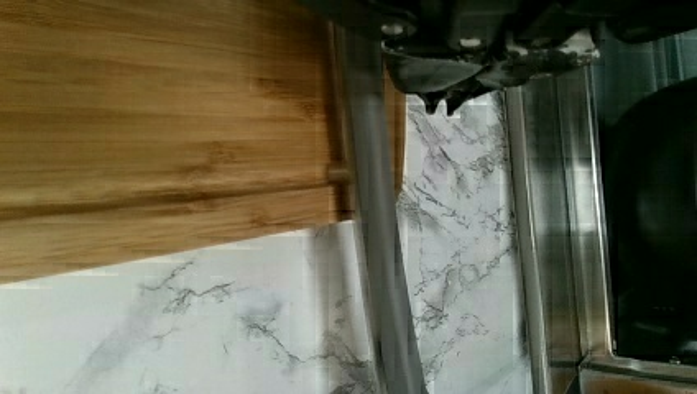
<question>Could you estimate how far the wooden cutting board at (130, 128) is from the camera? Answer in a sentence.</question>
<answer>It's 14.2 cm away.</answer>
